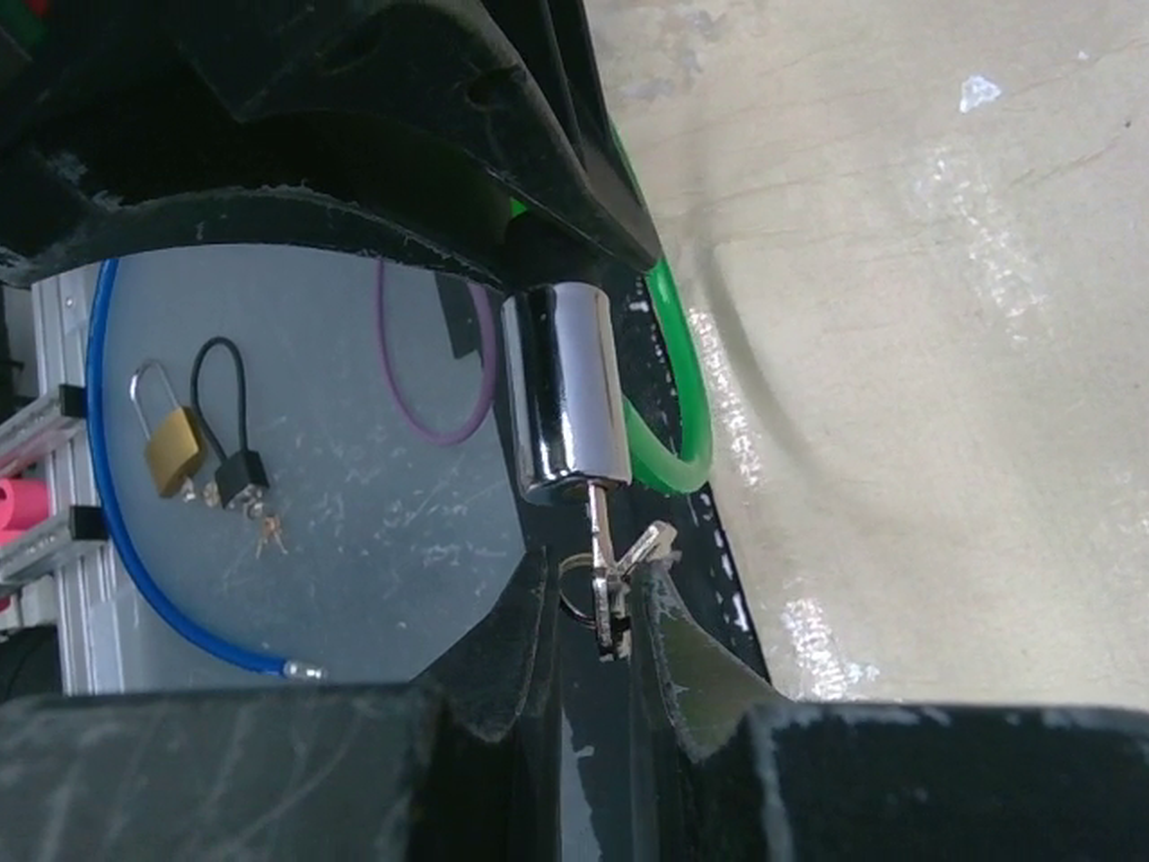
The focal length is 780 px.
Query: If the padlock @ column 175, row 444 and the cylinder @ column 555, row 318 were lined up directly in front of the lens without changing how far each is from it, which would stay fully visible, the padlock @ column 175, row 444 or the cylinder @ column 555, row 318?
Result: the cylinder
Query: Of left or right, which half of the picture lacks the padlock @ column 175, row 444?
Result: right
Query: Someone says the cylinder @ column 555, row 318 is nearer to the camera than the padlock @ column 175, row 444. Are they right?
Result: yes
